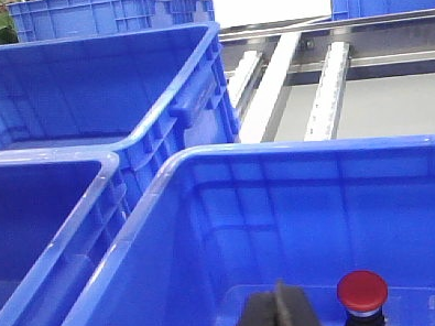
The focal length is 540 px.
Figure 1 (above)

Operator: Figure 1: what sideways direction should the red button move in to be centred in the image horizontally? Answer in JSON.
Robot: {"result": "left"}
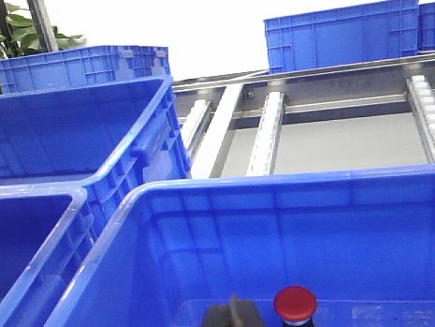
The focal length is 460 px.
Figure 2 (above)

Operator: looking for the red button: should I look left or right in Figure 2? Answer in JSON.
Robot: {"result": "right"}
